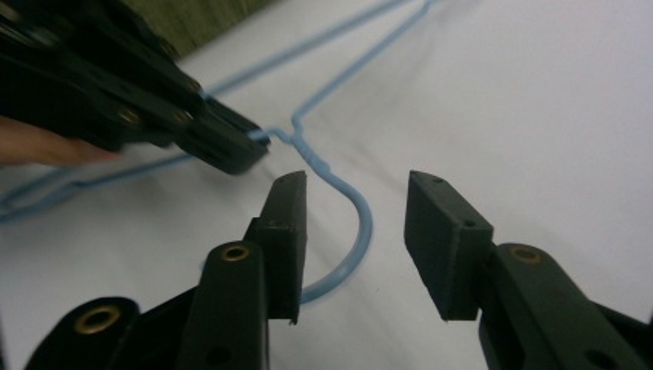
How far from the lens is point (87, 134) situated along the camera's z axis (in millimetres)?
132

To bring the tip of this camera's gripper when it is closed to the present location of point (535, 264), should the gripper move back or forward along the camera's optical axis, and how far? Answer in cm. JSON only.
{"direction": "back", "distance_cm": 4.6}

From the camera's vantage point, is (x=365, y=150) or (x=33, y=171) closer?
(x=365, y=150)

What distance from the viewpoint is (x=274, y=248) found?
0.075 meters

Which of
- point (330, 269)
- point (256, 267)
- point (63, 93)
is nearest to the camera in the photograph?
point (256, 267)

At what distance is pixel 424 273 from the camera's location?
89mm

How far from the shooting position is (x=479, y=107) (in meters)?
0.211

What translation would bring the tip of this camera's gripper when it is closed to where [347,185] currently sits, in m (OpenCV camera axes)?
(0.004, -0.006, 0.088)

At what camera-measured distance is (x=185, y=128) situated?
15.1 centimetres

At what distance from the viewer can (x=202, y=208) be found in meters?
0.208

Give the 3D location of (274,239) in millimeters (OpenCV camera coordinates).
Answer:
(-11, 12, 74)

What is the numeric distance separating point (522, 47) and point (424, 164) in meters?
0.114

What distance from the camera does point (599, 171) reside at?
182mm

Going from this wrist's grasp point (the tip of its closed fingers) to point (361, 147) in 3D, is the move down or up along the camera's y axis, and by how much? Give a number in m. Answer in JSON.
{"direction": "up", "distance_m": 0.030}

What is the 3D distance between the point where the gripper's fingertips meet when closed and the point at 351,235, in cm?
7.8

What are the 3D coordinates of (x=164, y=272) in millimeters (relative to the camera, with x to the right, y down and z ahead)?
(-94, 51, 194)

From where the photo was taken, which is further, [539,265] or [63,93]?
[63,93]

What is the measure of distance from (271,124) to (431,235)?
16.6 cm

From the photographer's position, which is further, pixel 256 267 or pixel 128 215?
pixel 128 215

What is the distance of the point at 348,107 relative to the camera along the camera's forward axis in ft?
0.740

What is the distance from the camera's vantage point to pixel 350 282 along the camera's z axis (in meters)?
0.176

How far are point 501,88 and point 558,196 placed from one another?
0.078m

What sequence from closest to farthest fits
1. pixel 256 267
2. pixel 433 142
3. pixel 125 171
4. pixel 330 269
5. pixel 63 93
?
pixel 256 267
pixel 63 93
pixel 330 269
pixel 433 142
pixel 125 171

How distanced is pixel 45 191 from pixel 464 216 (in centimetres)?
27.5

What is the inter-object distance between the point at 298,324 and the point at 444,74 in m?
0.182

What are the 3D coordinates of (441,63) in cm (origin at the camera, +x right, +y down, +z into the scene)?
(7.9, -8.3, 23.0)

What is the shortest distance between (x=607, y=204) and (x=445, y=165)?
0.083 metres
